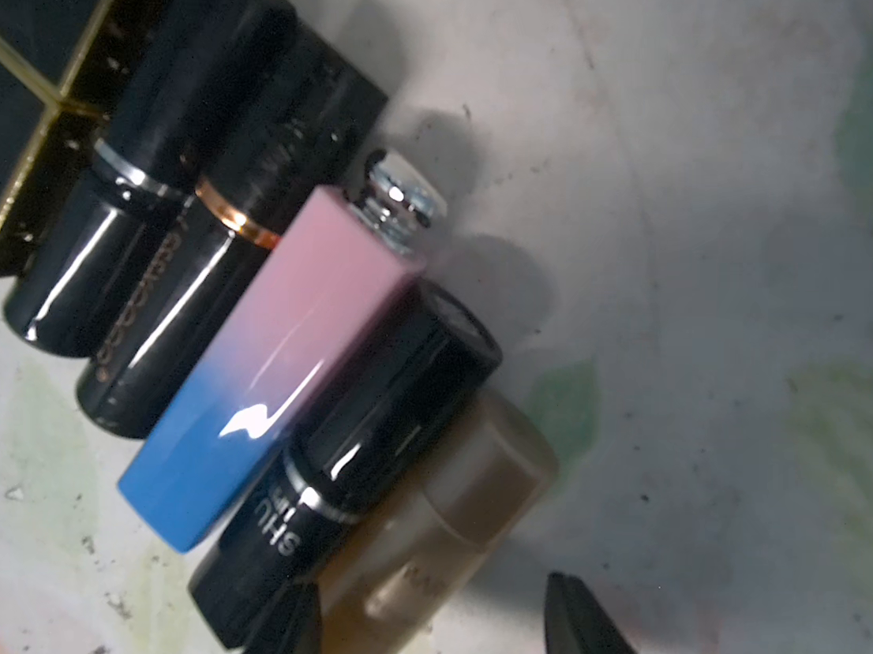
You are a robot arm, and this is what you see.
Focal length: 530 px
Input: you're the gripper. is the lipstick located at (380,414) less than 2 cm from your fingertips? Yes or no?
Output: No
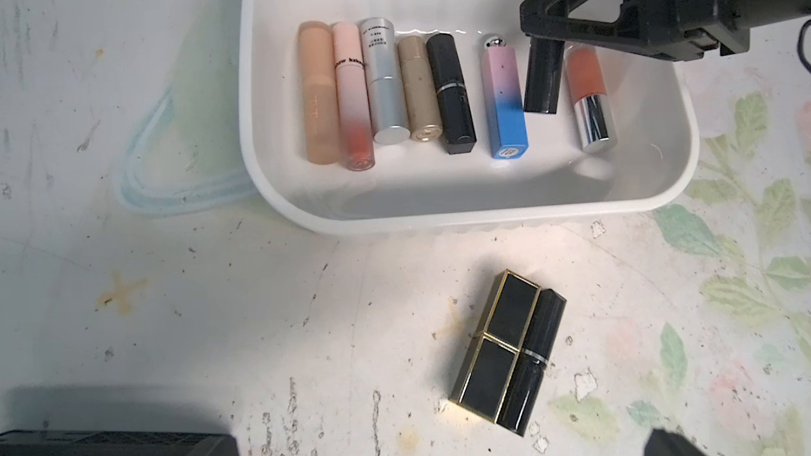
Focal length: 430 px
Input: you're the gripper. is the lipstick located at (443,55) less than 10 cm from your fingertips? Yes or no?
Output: No
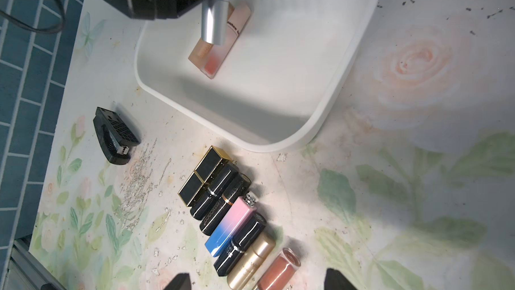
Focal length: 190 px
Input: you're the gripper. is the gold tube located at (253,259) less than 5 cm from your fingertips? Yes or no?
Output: No
